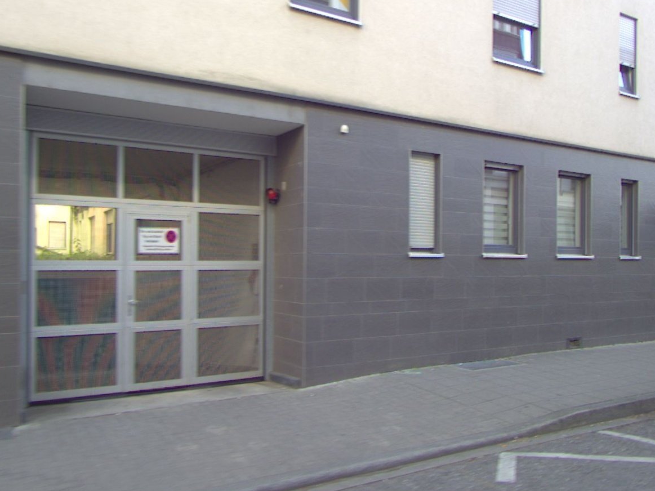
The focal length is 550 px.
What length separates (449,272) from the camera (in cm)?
806

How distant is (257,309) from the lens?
732cm

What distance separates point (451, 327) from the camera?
26.6ft

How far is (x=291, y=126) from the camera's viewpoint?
6979mm

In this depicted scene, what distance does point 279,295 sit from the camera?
287 inches

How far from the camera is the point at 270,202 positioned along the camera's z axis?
727 centimetres

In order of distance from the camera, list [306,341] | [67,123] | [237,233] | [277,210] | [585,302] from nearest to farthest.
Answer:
1. [67,123]
2. [306,341]
3. [277,210]
4. [237,233]
5. [585,302]

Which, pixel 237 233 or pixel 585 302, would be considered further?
pixel 585 302

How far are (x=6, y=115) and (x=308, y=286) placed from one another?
3.66 metres

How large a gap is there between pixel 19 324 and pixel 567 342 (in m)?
8.16

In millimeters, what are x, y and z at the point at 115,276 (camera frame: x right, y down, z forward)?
(-2472, 347, 6320)

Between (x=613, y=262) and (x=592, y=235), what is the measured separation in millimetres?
775

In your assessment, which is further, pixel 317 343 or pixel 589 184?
pixel 589 184

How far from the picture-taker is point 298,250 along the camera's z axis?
679 centimetres

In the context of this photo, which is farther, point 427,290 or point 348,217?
point 427,290

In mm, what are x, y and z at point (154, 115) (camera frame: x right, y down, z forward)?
(-2068, -1489, 6535)

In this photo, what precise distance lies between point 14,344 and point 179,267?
1.98 metres

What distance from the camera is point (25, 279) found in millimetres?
5801

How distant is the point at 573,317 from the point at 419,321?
341 centimetres

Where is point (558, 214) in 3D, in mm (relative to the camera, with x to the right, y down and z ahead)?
(3985, -508, 9838)

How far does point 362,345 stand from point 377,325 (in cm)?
35

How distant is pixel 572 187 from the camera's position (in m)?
10.0

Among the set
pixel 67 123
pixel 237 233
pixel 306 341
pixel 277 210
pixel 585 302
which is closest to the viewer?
pixel 67 123
